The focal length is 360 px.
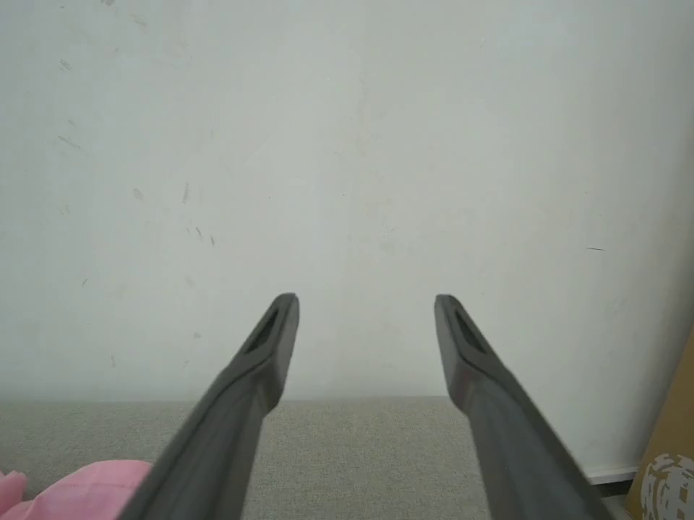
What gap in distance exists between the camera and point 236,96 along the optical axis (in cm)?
47.1

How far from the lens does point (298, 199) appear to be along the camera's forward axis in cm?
51.8

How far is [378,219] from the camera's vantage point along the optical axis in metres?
0.54

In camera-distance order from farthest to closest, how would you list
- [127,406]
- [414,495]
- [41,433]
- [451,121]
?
[451,121]
[127,406]
[41,433]
[414,495]

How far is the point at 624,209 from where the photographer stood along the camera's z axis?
575 mm

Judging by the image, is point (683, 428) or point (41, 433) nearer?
point (41, 433)

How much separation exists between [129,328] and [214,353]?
12.8cm

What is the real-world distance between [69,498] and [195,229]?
33.9 cm

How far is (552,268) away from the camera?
23.32 inches

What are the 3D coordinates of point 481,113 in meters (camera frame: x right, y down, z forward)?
(0.199, -0.219, 0.510)

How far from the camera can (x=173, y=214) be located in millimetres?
503

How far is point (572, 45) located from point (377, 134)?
0.33 meters

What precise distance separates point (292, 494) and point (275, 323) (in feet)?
0.98

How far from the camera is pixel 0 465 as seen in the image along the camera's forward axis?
1.064 feet

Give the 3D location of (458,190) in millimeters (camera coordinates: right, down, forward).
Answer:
(173, -108, 539)

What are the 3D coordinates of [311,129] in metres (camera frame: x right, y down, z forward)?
(-0.050, -0.182, 0.493)

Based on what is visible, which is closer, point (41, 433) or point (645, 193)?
point (41, 433)

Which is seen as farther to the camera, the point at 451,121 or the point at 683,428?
the point at 683,428

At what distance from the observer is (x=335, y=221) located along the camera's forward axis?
53.2 centimetres

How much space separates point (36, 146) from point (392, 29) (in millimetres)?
489

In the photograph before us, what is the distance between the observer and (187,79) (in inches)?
18.11

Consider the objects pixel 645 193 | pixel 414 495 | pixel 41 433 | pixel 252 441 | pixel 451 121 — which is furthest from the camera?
pixel 645 193

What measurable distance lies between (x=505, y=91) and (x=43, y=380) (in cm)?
82.8
